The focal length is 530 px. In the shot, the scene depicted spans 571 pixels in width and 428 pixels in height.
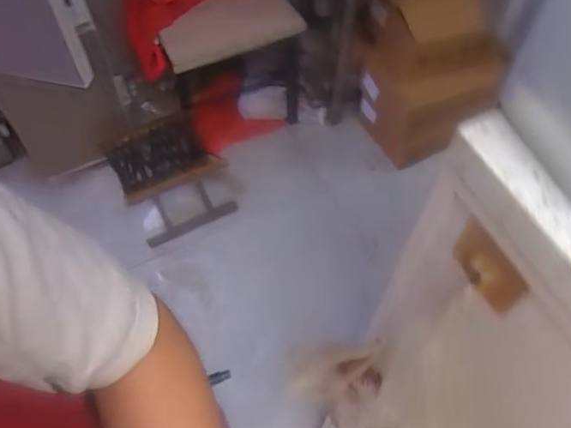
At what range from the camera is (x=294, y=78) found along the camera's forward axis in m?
1.457

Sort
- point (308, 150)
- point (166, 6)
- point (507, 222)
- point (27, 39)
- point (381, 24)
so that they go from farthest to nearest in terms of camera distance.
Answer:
point (308, 150) > point (381, 24) > point (166, 6) > point (27, 39) > point (507, 222)

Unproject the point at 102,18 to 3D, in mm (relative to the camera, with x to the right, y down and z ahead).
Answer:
(-474, -506, 1369)

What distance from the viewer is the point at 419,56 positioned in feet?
4.488

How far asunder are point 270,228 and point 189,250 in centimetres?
26.3

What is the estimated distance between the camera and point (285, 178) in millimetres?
1556

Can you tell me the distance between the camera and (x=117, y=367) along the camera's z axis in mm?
347

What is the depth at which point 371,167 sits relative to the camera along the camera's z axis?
1.564 m

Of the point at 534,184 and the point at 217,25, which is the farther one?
the point at 217,25

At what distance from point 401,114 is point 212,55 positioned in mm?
544

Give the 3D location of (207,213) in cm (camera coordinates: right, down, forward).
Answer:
(-21.6, -0.2, 148.3)

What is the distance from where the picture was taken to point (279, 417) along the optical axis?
1.291 meters

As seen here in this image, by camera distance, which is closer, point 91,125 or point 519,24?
point 519,24

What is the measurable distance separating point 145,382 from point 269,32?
113.0cm

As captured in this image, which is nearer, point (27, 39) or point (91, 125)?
point (27, 39)

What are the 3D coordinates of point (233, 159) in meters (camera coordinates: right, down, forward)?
(-0.152, -0.159, 1.562)

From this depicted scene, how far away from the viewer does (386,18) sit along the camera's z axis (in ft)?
4.511

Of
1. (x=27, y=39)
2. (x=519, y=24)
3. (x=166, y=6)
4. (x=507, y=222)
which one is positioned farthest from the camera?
(x=166, y=6)

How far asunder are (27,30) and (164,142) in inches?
15.82

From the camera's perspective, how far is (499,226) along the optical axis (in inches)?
12.92

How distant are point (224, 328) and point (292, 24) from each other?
79.8 centimetres

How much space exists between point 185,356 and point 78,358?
87 millimetres

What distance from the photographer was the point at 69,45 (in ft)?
3.353
